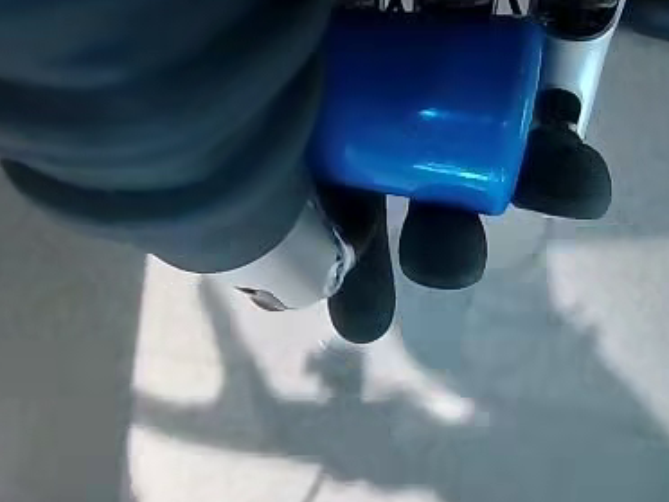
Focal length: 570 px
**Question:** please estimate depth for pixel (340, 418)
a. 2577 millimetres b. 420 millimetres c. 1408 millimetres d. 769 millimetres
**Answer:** b.

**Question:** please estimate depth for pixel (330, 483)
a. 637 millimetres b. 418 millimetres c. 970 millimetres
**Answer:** b.

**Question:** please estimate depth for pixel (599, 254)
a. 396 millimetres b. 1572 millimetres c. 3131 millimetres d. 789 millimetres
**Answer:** a.

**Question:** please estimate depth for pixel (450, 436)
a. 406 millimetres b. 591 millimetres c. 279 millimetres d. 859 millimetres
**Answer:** a.

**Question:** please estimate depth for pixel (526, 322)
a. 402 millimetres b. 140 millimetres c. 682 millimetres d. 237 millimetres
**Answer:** a.

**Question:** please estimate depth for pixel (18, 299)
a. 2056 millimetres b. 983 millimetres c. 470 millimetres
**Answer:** c.

